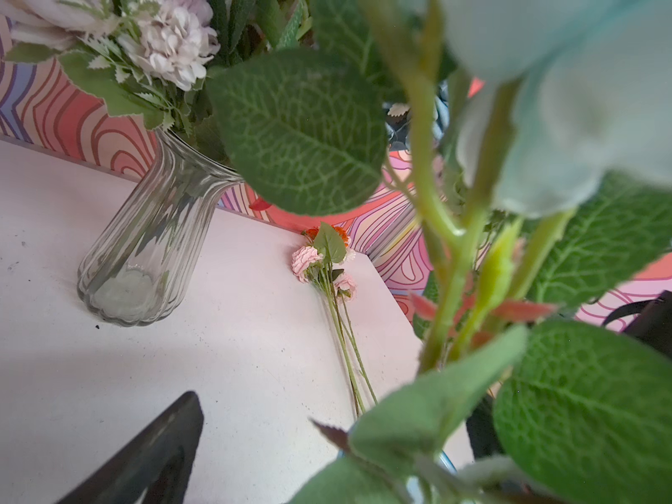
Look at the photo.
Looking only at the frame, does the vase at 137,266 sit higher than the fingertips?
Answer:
Yes.
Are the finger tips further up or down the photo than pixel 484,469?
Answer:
Up.
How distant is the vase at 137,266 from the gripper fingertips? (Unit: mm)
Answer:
266 millimetres.
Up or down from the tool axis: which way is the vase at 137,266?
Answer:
Down.
